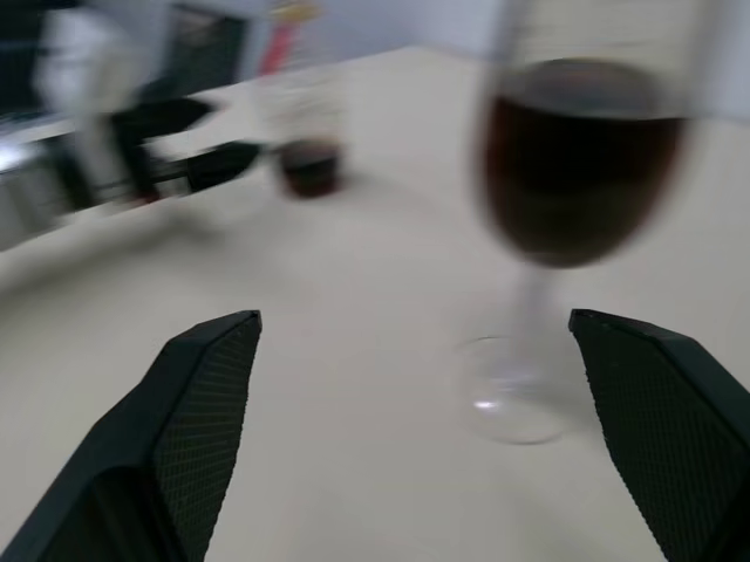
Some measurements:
[request] Determine the physical width of the dark drink at column 308, row 163.
[reply] Approx. 0.051 m.
